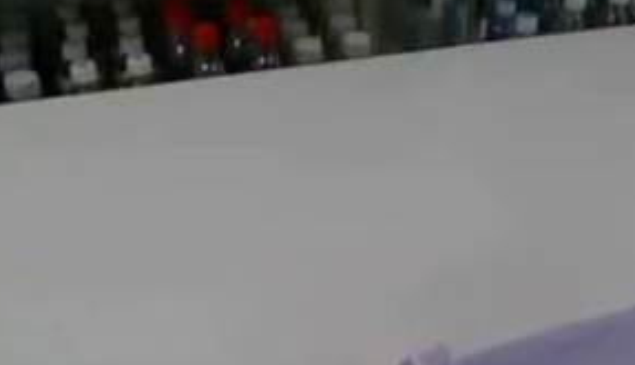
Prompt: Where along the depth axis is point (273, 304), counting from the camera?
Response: Looks like 270 mm.

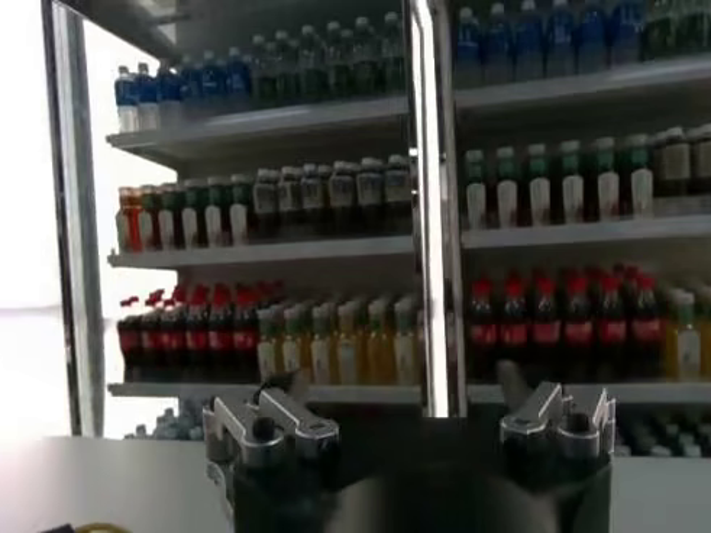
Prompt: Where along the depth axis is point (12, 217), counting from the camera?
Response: Looks like 2308 mm.

